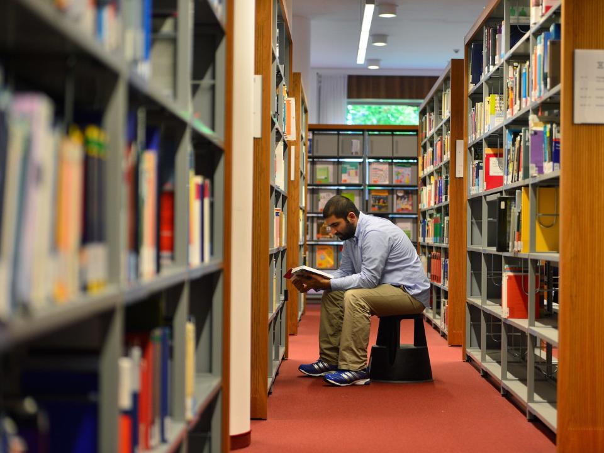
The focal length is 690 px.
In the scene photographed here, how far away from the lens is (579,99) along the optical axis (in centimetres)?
295

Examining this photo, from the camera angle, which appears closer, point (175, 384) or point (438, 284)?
point (175, 384)

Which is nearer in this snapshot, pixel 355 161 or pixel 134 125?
pixel 134 125

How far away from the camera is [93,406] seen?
1.16m

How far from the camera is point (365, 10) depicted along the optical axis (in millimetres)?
7410

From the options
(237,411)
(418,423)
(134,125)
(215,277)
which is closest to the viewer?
(134,125)

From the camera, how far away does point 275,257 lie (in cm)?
452

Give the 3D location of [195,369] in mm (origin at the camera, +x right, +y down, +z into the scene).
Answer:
(-369, 498, 2393)

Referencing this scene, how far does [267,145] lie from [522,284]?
68.8 inches

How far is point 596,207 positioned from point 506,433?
117 cm

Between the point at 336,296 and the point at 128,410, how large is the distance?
3.32m

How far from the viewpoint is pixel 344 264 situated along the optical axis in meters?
4.87

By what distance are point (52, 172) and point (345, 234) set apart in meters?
3.84

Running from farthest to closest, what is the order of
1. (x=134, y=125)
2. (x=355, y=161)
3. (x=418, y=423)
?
(x=355, y=161) > (x=418, y=423) > (x=134, y=125)

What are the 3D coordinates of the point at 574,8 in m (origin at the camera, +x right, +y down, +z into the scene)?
(1.18, -0.94, 2.97)

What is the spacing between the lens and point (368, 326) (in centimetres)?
433

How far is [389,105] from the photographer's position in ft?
41.9

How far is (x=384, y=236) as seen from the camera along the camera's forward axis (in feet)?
14.8

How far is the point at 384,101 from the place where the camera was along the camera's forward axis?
12664 millimetres

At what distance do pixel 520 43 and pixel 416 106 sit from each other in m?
9.02

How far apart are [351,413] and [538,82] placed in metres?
2.00

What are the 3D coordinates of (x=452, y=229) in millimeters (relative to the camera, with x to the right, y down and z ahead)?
(1317, 30, 6012)

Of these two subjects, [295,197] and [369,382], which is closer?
[369,382]
